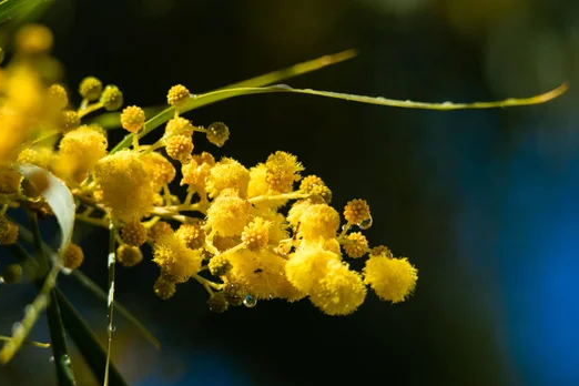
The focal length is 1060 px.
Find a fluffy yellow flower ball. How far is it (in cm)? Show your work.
Pixel: (124, 185)
Edges: (111, 154), (140, 219)
Size in the image = √((140 - 111)² + (219 - 154)²) = 71 px
Real size ≈ 1.2 cm
Distance from the camera = focal length × real size / size in the image = 1060 × 1.2 / 71 = 17.9 cm
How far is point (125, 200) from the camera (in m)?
0.18
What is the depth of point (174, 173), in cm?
19.4
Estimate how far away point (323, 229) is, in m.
0.18
